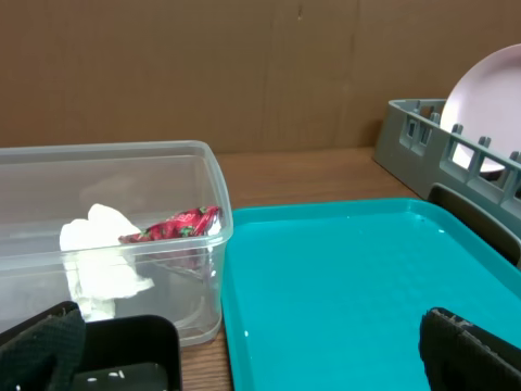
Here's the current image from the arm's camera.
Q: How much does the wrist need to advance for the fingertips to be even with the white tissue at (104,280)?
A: 11.6cm.
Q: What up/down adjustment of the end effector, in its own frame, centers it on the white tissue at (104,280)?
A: 8.2cm down.
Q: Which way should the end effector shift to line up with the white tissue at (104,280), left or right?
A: Left.
